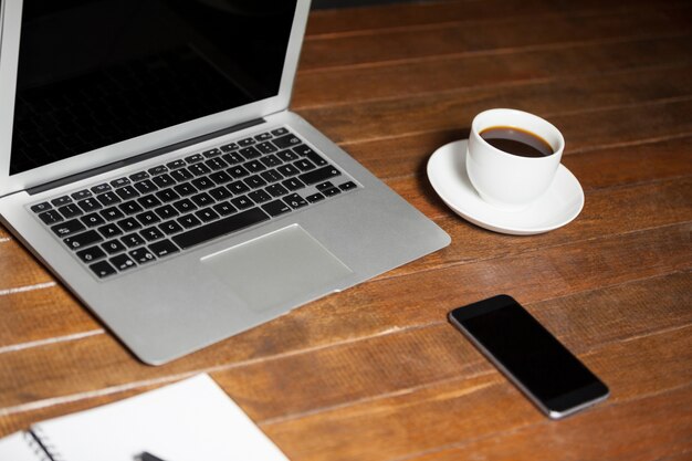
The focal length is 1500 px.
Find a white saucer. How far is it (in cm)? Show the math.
Pixel: (493, 216)
Edge pixels: (428, 177), (576, 216)
Size in pixels = sqrt((576 - 428)**2 + (216 - 177)**2) = 153 px
Actual size ~ 14.1 cm
Distance = focal length * actual size / size in pixels = 1500 * 14.1 / 153 = 138.2 cm
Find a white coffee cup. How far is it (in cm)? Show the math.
Pixel: (507, 167)
Edge pixels: (509, 209), (514, 109)
Size in pixels = sqrt((514 - 509)**2 + (209 - 109)**2) = 100 px
Actual size ~ 8.9 cm
Distance = focal length * actual size / size in pixels = 1500 * 8.9 / 100 = 133.5 cm
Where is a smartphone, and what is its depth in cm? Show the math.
Pixel: (530, 356)
Edge pixels: (468, 305), (590, 405)
Size in pixels = sqrt((590 - 468)**2 + (405 - 305)**2) = 158 px
Actual size ~ 12.9 cm
Distance = focal length * actual size / size in pixels = 1500 * 12.9 / 158 = 122.5 cm
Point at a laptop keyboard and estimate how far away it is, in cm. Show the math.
Pixel: (189, 201)
Edge pixels: (59, 237), (331, 164)
Size in pixels = sqrt((331 - 59)**2 + (237 - 164)**2) = 282 px
Actual size ~ 24.6 cm
Distance = focal length * actual size / size in pixels = 1500 * 24.6 / 282 = 130.9 cm
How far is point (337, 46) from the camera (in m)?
1.630
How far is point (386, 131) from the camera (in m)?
1.492
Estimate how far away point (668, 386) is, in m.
1.235
